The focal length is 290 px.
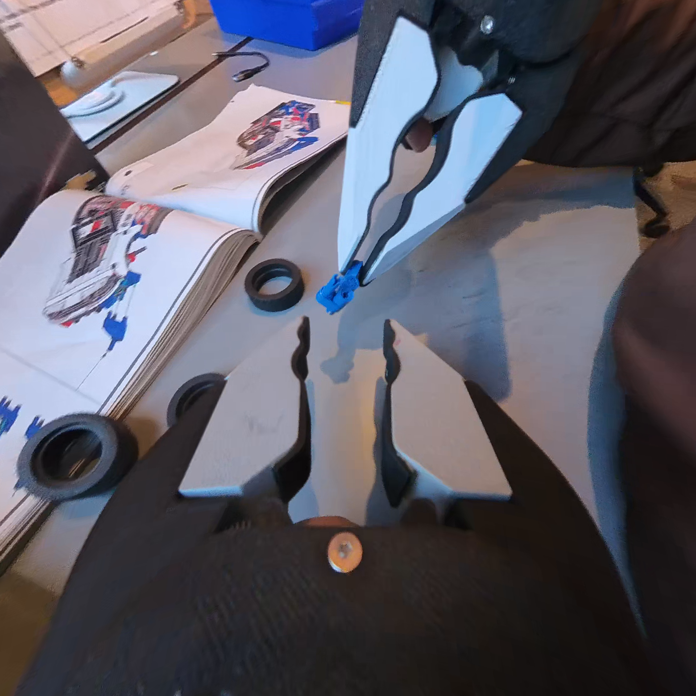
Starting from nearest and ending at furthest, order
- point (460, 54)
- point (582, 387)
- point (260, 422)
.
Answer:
point (260, 422)
point (460, 54)
point (582, 387)

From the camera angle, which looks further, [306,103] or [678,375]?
[306,103]

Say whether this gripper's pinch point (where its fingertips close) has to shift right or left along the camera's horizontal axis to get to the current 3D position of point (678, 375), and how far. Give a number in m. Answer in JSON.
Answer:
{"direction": "right", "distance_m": 0.152}

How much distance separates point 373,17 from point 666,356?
19.7 cm

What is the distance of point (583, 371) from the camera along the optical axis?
173mm

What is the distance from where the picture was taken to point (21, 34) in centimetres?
28.7

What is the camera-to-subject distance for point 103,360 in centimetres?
19.2

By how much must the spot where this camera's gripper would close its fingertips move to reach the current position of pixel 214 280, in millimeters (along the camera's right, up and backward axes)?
(-101, 36, -69)

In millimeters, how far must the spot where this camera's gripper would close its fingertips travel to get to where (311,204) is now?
178

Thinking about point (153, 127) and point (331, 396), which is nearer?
point (331, 396)

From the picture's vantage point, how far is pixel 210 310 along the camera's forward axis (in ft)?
0.74

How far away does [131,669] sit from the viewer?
3.8cm

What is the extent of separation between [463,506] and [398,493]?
0.063ft

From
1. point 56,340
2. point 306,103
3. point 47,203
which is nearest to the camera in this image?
point 56,340

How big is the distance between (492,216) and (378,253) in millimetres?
157

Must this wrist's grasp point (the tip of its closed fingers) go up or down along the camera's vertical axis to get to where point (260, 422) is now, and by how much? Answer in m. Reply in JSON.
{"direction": "down", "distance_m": 0.035}

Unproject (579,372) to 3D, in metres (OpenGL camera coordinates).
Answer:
(0.137, -0.014, -0.174)

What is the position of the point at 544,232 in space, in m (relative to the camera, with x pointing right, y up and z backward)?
(0.156, 0.092, -0.232)

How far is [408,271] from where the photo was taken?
0.739 feet

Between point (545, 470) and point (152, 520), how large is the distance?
0.09 m

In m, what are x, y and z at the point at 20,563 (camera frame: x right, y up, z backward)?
(-0.168, -0.111, -0.150)

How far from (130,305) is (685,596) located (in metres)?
0.33

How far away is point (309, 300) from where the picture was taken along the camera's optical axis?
22.0 centimetres

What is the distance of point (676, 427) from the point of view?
0.13 metres

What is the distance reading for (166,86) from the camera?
452 millimetres

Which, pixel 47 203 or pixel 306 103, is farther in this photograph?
pixel 306 103

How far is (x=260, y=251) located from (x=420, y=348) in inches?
7.69
